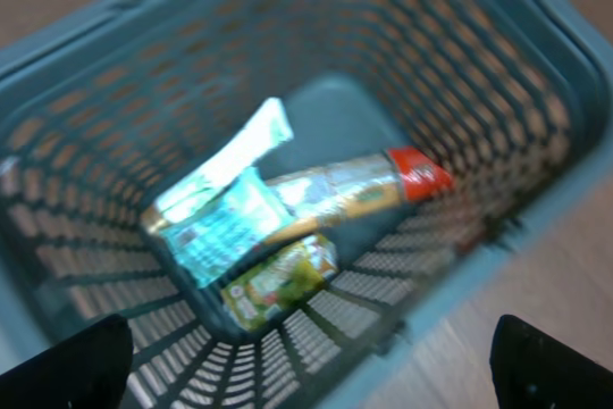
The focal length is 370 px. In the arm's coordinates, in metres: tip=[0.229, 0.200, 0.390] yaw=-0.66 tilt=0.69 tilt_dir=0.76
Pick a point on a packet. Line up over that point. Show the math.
Packet: pixel (273, 285)
Spot straight below the gripper: (269, 299)
Offset right in the picture ~ 0.003 m
Offset up in the picture ~ 0.015 m
Picture right, in the arm's axes = (cos(yaw), sin(yaw)) = (cos(-0.66), sin(-0.66)) = (0.790, -0.613)
Picture up, in the arm's axes = (-sin(yaw), cos(yaw)) = (0.613, 0.790)
Move = offset right * picture right + offset up * picture up = 0.003 * (0.790, -0.613) + 0.015 * (0.613, 0.790) = (0.012, 0.010) m
Goal = tip + move = (0.229, 0.200) + (0.012, 0.010) = (0.241, 0.210) m
Length of the move = sqrt(0.012**2 + 0.010**2) = 0.016 m
Lined up to begin with (within 0.02 m)? 0.016 < 0.02, so yes
